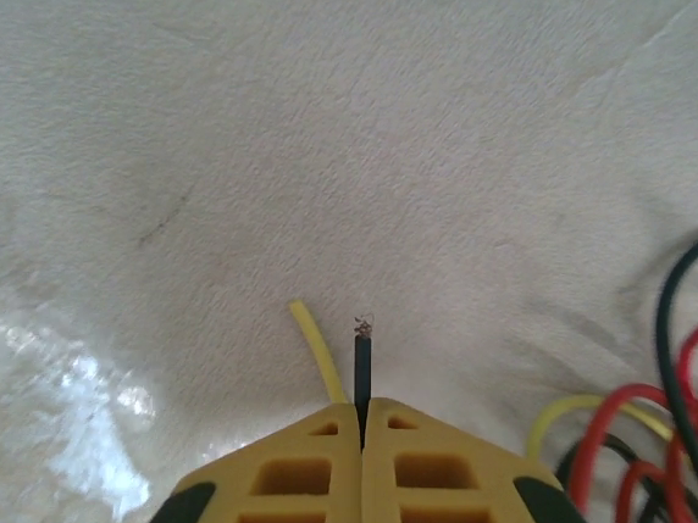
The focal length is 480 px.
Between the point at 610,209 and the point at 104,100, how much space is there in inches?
4.24

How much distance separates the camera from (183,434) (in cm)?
10.2

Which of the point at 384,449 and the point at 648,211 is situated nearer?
the point at 384,449

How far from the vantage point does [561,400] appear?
0.114 metres

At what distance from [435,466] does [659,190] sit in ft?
0.273

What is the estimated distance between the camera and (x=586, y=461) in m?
0.105

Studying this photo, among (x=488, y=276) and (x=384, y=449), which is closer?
(x=384, y=449)

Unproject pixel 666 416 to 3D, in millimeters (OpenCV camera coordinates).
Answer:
(80, 39, 119)

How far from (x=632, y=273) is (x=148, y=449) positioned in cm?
11.6

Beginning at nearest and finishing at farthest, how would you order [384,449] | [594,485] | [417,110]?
1. [384,449]
2. [417,110]
3. [594,485]

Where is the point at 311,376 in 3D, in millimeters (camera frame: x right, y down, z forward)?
(-8, 25, 103)

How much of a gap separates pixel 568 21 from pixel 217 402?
10.9 centimetres

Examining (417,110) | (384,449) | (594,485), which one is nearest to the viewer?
(384,449)

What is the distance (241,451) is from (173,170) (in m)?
0.052

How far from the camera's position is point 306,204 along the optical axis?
0.314 ft

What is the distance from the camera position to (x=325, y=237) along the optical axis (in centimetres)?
9.8

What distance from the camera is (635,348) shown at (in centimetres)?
11.5

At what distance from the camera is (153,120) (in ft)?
0.290

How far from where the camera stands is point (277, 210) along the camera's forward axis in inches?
3.75

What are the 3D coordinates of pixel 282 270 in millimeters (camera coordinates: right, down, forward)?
(-14, 2, 98)

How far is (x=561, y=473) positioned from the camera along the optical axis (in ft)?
0.375

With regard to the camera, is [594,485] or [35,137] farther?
[594,485]

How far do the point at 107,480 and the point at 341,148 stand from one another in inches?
3.35
